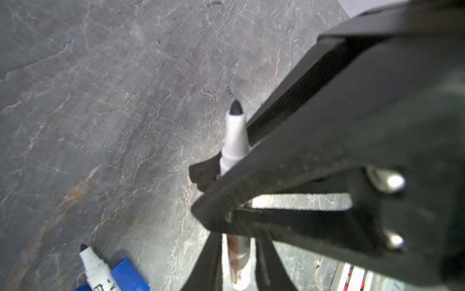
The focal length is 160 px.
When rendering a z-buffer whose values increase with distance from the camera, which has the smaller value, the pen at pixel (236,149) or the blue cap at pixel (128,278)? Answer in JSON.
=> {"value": "the pen"}
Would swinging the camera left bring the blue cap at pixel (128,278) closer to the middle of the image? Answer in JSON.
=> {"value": "yes"}
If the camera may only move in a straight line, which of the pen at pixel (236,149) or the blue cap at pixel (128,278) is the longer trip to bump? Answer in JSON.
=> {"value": "the blue cap"}
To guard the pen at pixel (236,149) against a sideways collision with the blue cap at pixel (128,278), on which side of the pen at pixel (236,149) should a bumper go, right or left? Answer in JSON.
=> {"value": "left"}
